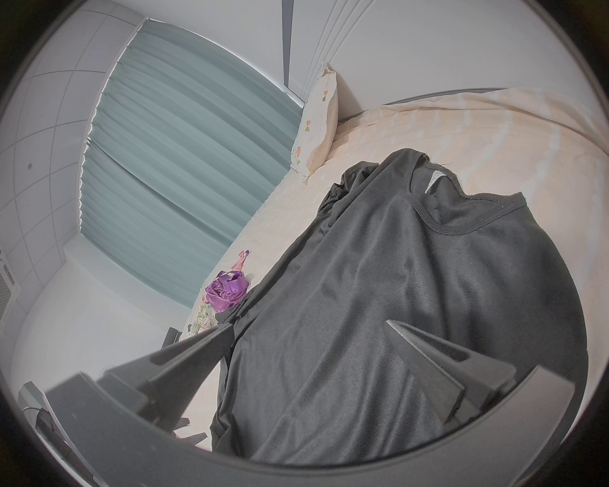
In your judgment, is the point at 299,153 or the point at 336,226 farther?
the point at 299,153

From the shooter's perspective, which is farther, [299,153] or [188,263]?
[188,263]

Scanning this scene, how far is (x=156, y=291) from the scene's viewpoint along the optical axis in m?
2.146

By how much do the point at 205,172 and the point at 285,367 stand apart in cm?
175.5

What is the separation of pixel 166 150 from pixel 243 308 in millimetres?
1832

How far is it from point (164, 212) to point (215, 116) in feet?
3.932

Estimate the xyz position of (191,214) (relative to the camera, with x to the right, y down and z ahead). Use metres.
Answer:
(-1.250, -0.328, 1.591)

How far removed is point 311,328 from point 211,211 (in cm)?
179.6

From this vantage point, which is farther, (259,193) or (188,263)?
(188,263)

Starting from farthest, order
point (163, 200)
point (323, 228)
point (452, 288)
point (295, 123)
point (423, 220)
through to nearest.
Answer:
point (163, 200) > point (295, 123) > point (323, 228) > point (423, 220) > point (452, 288)

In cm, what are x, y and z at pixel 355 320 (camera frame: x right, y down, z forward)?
(5.2, 7.7, 15.2)

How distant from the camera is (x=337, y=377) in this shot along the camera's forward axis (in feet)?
0.429

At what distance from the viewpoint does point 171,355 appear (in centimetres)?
4.8

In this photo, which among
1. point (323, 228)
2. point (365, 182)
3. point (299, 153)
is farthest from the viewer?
point (299, 153)

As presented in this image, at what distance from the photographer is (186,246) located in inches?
70.86

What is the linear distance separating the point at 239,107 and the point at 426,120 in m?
1.549

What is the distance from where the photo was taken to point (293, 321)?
231 mm

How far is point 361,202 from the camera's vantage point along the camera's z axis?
237mm

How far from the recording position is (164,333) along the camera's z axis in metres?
1.998

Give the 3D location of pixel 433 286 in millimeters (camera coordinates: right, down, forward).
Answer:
(104, 34, 109)

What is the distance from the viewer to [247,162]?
141.3 cm

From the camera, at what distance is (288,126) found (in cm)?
130.4

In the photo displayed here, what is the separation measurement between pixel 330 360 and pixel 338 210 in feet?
0.698
